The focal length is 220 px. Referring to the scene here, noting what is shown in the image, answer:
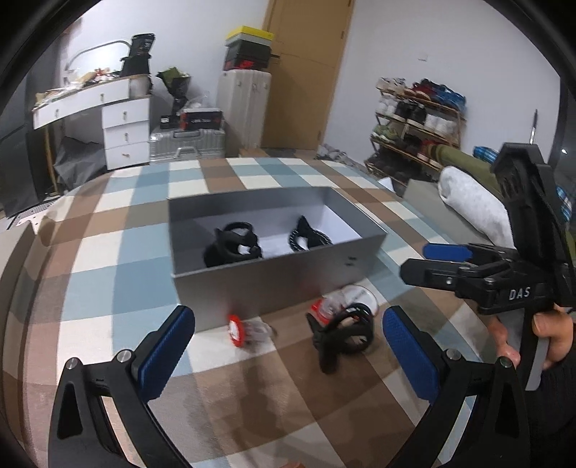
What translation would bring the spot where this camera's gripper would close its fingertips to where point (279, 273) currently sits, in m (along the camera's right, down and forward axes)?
(-0.006, -0.016, 0.019)

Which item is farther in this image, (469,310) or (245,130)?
(245,130)

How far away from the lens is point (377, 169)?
4.915ft

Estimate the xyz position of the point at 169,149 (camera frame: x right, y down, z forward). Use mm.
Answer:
(-688, -553, 1056)

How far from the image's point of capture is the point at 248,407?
0.114 m

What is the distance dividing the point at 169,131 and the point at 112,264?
1.195m

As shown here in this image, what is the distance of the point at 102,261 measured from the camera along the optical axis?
0.175 meters

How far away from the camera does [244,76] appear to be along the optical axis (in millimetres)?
1112

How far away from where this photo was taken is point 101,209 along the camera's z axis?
240mm

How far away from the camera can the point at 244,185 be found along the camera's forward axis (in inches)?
14.17

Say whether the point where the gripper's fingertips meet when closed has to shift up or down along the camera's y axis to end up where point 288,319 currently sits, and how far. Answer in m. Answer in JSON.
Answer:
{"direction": "down", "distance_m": 0.026}

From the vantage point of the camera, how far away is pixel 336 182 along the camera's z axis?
453 mm

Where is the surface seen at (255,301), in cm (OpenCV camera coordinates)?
(-2.4, 4.1, 15.8)

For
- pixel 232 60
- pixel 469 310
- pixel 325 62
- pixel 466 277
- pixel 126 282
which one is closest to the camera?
pixel 466 277

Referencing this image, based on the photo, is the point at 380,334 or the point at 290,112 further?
the point at 290,112

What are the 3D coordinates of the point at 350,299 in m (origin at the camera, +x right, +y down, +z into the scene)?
(0.060, 0.051, 0.203)

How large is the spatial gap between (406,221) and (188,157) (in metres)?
1.212

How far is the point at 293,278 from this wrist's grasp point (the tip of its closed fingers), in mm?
33

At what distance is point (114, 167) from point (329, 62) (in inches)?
85.37

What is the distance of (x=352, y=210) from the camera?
0.227 m

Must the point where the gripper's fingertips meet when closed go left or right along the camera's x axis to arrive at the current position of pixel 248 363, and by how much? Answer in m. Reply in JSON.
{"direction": "left", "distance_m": 0.028}

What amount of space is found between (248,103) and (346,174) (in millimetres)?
1153

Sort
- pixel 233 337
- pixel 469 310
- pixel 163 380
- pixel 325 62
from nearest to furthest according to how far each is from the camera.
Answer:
pixel 163 380, pixel 233 337, pixel 469 310, pixel 325 62

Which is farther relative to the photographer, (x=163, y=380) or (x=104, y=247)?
(x=104, y=247)

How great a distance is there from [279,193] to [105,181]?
353 mm

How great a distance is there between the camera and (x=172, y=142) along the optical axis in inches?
40.96

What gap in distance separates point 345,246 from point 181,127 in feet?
4.290
